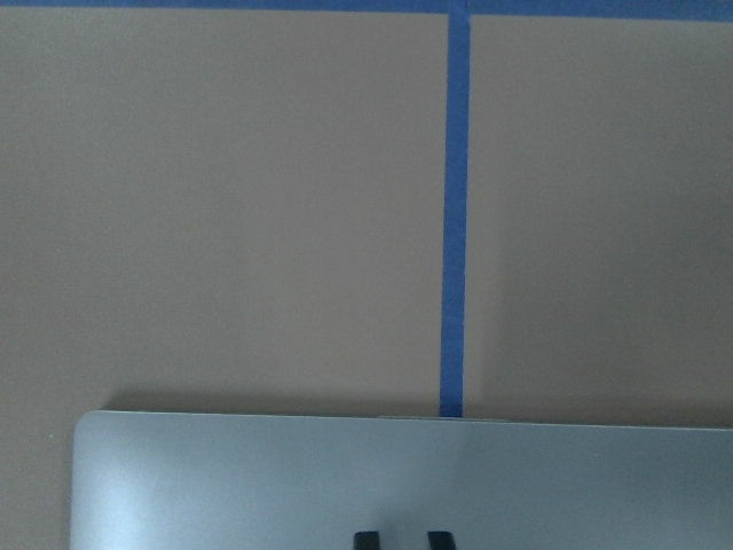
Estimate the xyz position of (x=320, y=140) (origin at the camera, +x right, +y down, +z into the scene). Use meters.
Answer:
(-0.021, -0.061, 0.235)

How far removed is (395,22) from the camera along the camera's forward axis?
23.7cm

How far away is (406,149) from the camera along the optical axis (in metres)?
0.23

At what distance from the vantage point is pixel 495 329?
0.23m

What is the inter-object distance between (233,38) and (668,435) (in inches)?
9.93

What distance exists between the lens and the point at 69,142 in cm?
23.7

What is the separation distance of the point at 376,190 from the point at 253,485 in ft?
0.44

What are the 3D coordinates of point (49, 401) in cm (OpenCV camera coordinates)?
(-13.8, 5.4, 23.1)

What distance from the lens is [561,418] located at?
0.748 ft

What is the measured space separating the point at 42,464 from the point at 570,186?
0.26 meters

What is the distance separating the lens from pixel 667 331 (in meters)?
0.23

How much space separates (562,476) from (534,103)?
15.9 centimetres

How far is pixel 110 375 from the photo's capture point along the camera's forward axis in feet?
0.76

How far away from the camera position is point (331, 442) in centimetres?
21.9

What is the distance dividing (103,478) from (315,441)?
89 millimetres

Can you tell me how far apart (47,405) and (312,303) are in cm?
12.4

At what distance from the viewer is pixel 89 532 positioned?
218mm

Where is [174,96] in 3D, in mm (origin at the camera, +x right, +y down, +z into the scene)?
(-86, -81, 237)
